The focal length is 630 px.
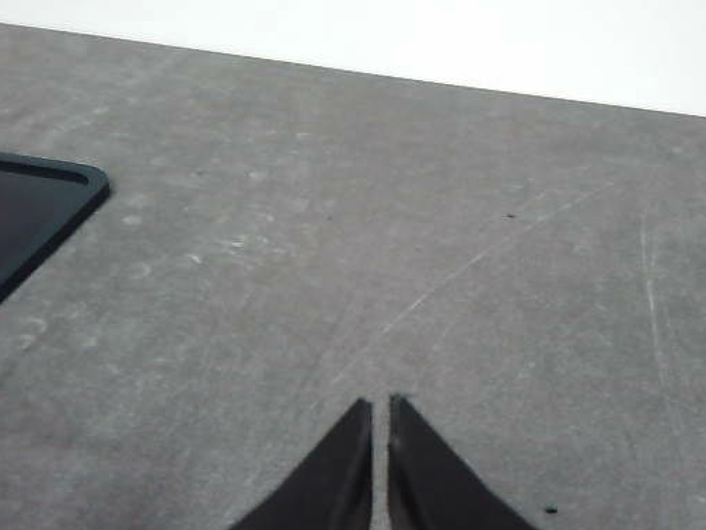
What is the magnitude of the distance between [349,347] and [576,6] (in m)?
0.497

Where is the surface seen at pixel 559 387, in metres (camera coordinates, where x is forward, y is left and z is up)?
(0.306, -0.101, -0.060)

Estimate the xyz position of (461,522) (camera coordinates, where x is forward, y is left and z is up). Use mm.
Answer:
(79, -14, -32)

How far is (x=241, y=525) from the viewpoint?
0.079 metres

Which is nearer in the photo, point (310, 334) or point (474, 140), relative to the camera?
point (310, 334)

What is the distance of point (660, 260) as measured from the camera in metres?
0.418

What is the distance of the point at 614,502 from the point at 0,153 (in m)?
0.429

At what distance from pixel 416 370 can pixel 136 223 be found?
201 millimetres

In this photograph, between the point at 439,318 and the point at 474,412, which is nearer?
the point at 474,412

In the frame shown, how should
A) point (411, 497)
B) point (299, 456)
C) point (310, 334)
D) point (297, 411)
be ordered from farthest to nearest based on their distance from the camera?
point (310, 334), point (297, 411), point (299, 456), point (411, 497)

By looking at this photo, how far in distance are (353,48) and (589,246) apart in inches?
14.92

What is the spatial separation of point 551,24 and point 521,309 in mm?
415

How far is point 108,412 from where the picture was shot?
27.1 cm

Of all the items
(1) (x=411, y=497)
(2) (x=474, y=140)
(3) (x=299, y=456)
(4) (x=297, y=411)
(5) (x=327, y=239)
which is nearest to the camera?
(1) (x=411, y=497)

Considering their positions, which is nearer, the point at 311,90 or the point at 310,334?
the point at 310,334

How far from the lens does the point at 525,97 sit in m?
0.684

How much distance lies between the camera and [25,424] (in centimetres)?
26.3

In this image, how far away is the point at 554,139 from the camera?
1.929 ft

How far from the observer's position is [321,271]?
37.2 centimetres

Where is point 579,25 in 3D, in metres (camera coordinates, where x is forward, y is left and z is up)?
(0.648, -0.233, 0.246)

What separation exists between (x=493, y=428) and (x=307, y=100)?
417mm

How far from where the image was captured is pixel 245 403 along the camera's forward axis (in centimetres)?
28.2

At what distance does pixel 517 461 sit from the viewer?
266 mm
